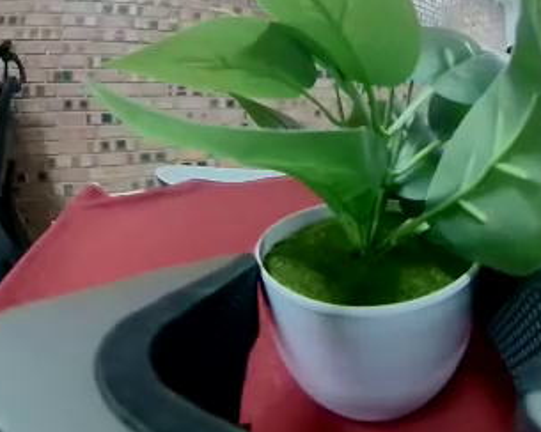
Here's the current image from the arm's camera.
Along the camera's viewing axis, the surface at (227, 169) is 1.5 metres out.
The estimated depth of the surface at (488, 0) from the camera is 1.9 metres.
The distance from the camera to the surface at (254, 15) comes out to 1.3 metres.
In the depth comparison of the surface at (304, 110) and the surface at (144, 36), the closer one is the surface at (144, 36).
